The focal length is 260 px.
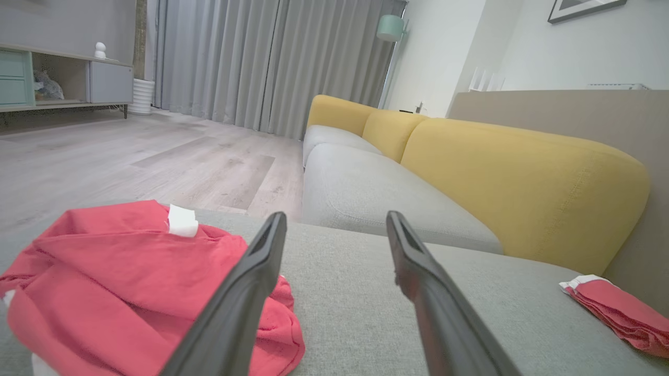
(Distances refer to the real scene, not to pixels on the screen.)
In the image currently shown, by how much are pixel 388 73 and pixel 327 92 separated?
83.4 centimetres

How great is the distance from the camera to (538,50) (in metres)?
1.476

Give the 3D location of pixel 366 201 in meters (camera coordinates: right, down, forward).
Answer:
(0.086, 0.004, 0.713)

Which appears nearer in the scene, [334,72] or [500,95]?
[500,95]

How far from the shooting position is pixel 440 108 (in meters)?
1.924

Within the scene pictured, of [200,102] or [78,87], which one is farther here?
[200,102]

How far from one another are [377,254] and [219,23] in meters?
3.668

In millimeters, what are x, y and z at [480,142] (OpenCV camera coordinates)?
(582, -232, 1016)

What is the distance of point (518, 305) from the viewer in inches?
13.74

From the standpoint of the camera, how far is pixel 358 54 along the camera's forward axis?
129.37 inches

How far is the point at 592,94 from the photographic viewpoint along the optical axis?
2.963ft

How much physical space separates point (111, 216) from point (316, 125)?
103.56 inches

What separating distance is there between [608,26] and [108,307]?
1.928m

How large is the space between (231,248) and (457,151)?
1127 millimetres

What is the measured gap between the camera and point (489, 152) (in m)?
0.945

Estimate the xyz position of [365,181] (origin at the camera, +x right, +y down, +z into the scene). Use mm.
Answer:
(100, -60, 856)

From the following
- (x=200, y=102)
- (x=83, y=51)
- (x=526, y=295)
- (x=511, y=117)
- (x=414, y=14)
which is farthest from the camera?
(x=200, y=102)

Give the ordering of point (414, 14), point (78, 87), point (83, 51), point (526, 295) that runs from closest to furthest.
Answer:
point (526, 295) → point (78, 87) → point (83, 51) → point (414, 14)

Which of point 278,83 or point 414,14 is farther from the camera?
point 278,83

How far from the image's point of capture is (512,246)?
0.769 metres

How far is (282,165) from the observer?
2.120 meters

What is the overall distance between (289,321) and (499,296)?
1.024 ft

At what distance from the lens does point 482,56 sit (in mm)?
1712
